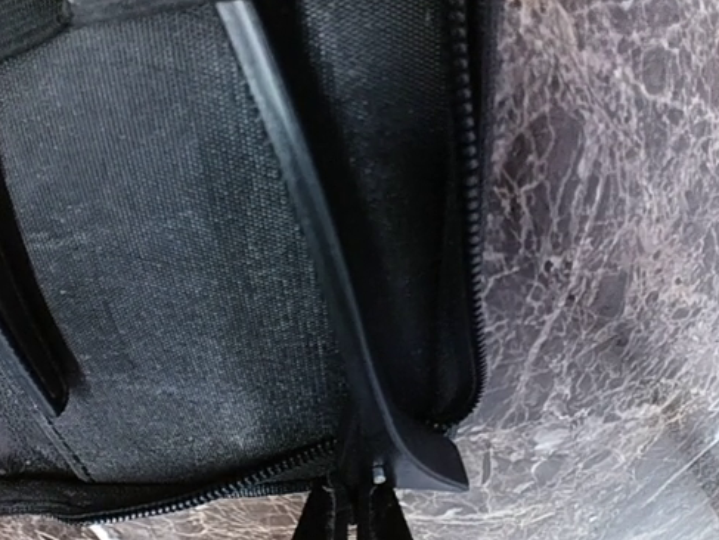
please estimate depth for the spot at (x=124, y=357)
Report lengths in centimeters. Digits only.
8.0
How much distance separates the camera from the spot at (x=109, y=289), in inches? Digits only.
2.8
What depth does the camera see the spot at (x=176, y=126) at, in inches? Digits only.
2.3
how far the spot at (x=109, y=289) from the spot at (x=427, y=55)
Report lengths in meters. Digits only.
0.058
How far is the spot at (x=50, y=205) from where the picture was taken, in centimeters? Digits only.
6.2
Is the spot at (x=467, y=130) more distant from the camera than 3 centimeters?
yes
